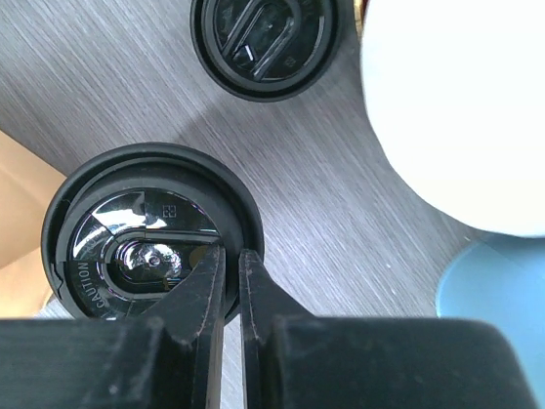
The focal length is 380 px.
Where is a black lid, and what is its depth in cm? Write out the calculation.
Pixel: (267, 32)
Endpoints: (193, 39), (338, 39)
Apparent size = 338 - 193 = 145 px
Real size ~ 8.4 cm
Distance from the camera = focal length * real size / apparent size = 380 * 8.4 / 145 = 22.0 cm
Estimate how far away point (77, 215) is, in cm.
13.9
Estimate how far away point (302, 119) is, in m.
0.263
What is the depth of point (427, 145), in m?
0.222
